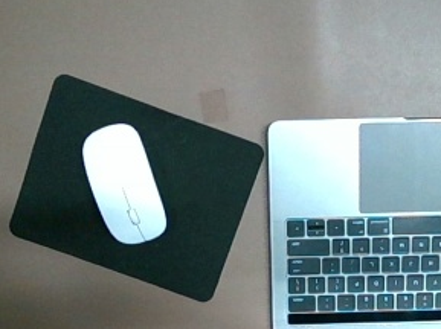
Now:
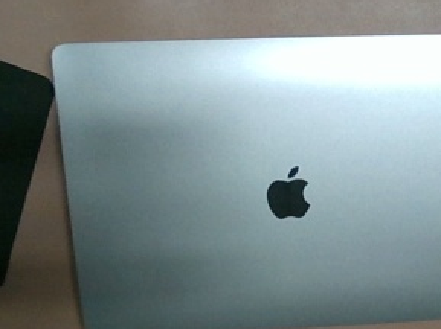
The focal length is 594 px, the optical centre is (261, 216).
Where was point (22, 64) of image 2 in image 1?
[243, 136]
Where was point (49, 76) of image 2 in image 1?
[262, 144]
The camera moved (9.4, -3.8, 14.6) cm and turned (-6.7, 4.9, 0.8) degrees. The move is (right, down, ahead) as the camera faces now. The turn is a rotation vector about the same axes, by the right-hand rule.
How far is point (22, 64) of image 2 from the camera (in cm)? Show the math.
Match in image 1: (243, 136)
Lens distortion: small
Corrected for the turn = (243, 136) rotated by (6.7, -4.9, -0.8) degrees = (189, 64)
Shift in x = 189 - 22 = 167 px
Pixels from centre = 189 - 261 = -72 px
Depth = (focal length × move right - pixels from centre × move ahead) / shift = (594 × 9.4 - (-72) × 14.6) / 167 = (5583.6 - (-1051.2)) / 167 = 6634.8 / 167 = 39.7 cm
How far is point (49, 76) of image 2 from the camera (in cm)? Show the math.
Match in image 1: (262, 144)
Lens distortion: small
Corrected for the turn = (262, 144) rotated by (6.7, -4.9, -0.8) degrees = (209, 72)
Shift in x = 209 - 49 = 160 px
Pixels from centre = 209 - 261 = -52 px
Depth = (focal length × move right - pixels from centre × move ahead) / shift = (594 × 9.4 - (-52) × 14.6) / 160 = (5583.6 - (-759.2)) / 160 = 6342.8 / 160 = 39.6 cm
